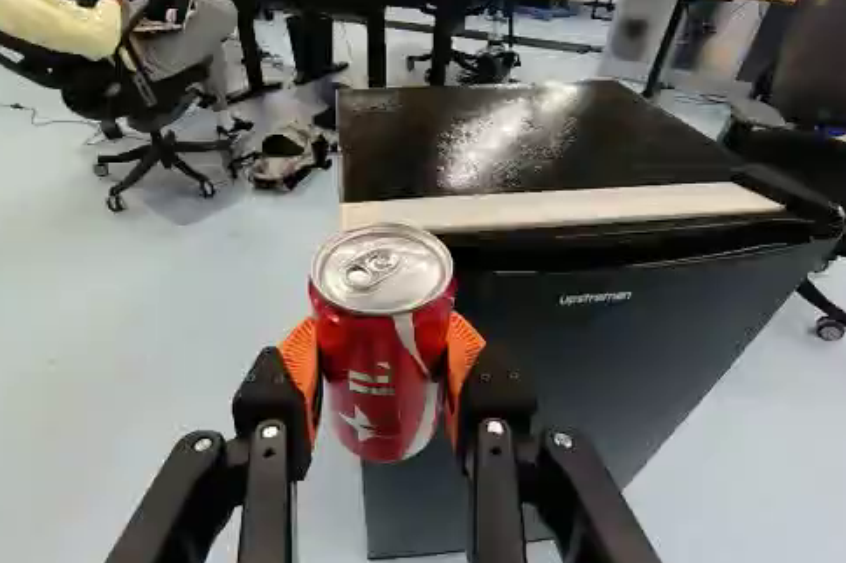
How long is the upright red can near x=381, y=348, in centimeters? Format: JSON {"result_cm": 11.2}
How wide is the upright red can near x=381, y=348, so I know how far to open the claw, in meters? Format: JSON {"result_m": 0.050}
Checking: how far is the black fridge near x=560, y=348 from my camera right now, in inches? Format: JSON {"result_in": 17.4}
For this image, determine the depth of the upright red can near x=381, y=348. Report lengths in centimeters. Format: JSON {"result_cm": 15.6}
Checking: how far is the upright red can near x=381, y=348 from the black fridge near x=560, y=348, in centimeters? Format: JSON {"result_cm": 34.7}
